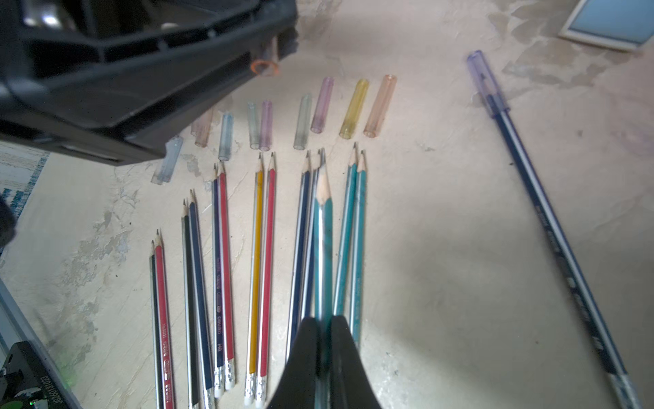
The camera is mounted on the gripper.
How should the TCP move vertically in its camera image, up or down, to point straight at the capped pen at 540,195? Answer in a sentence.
In the camera picture, the vertical way to aim at the capped pen at 540,195 is up.
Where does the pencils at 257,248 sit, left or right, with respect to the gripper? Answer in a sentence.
To reach the pencils at 257,248, the hand has to go left.
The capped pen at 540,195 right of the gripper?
yes
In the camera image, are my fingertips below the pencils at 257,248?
Yes.
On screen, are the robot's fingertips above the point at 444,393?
Yes.
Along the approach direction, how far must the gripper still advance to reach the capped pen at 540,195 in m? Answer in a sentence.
Only counting the approach direction, the capped pen at 540,195 is forward of the fingertip plane by 0.061 metres.
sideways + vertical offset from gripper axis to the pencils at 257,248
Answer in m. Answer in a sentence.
In the end effector's frame, pointing the fingers straight at the pencils at 257,248 calls for a shift of 0.057 metres to the left and 0.031 metres down.
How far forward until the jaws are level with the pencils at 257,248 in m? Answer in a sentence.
The axial distance from the jaws to the pencils at 257,248 is 0.095 metres.
